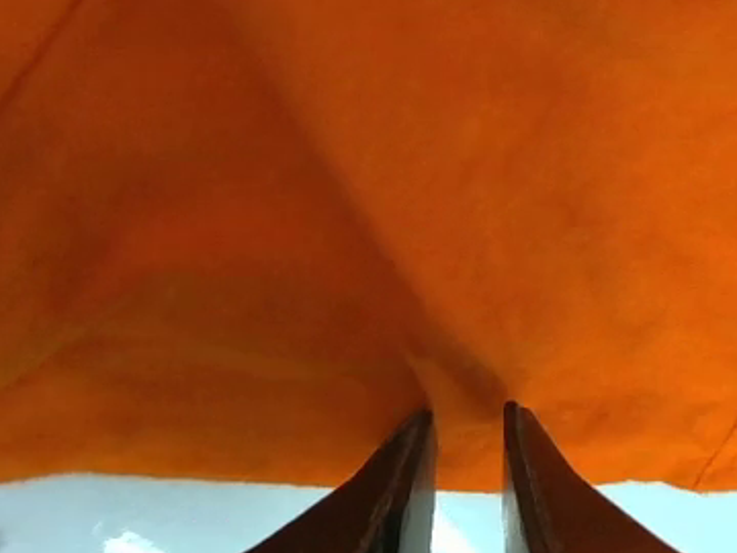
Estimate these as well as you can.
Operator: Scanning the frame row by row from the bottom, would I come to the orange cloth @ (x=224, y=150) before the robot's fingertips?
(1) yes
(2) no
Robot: (2)
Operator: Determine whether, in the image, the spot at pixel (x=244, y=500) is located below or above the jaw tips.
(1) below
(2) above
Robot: (1)
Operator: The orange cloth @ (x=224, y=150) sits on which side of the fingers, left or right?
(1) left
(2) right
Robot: (1)
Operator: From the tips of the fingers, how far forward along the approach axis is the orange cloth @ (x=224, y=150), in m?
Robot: 0.010m
